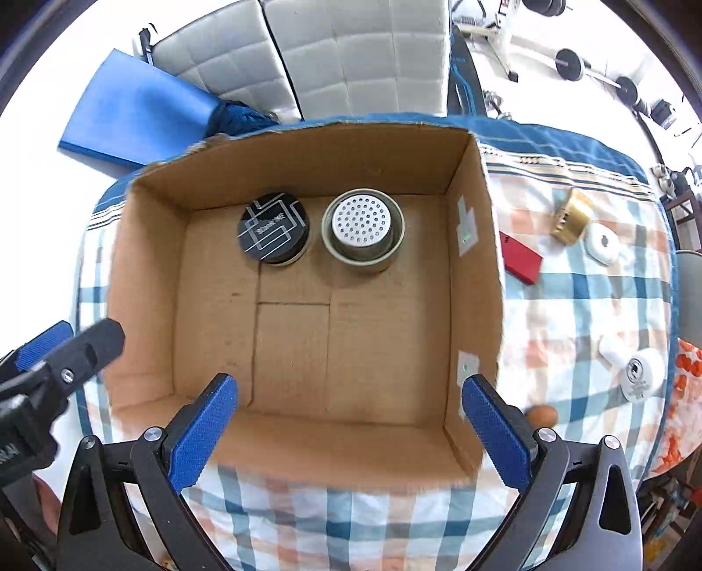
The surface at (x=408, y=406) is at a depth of 0.243 meters.
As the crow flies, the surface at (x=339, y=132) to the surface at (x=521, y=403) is 0.307 meters.
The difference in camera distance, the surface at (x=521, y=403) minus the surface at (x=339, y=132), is 0.048 meters.
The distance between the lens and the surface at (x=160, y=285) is 0.263 meters.
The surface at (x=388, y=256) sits 0.220 meters from the camera.
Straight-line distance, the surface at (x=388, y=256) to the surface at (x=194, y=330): 0.236 meters.
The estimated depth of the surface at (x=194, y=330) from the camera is 0.283 meters.
